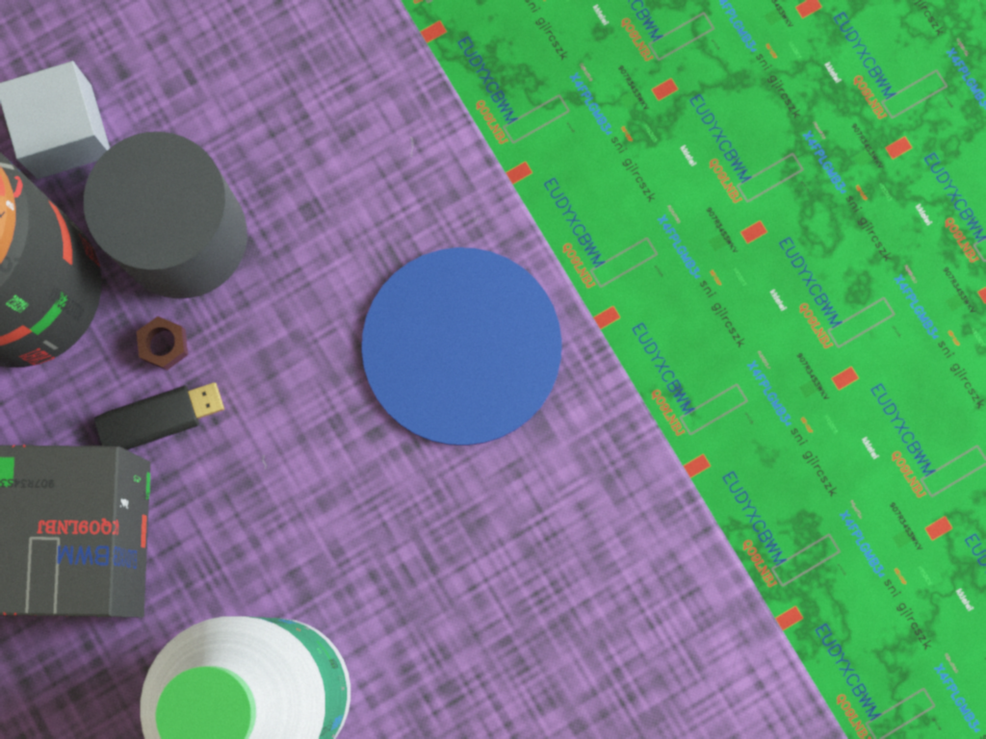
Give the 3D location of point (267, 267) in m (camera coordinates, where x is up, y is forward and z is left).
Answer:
(0.044, 0.754, 0.098)

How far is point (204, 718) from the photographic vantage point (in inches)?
21.52

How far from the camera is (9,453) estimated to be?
677mm

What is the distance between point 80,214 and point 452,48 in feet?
3.063

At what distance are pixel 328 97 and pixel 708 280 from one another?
2.935ft

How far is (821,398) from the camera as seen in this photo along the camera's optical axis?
1600mm

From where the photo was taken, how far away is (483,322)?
0.746 meters

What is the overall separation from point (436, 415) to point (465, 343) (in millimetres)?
33

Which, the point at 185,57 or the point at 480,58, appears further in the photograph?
the point at 480,58

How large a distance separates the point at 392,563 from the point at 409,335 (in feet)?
0.319

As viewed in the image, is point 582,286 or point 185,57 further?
point 582,286

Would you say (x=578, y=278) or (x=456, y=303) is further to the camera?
(x=578, y=278)

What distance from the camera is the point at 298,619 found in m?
0.732

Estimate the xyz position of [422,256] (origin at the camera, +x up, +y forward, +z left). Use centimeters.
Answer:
(4.9, 75.0, 3.0)

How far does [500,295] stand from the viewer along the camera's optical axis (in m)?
0.748

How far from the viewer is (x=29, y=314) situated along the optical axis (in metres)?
0.671

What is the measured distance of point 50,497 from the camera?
67.5 centimetres

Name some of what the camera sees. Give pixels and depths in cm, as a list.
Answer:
- cylinder [166, 215]: 69.4 cm
- nut [151, 332]: 74.3 cm
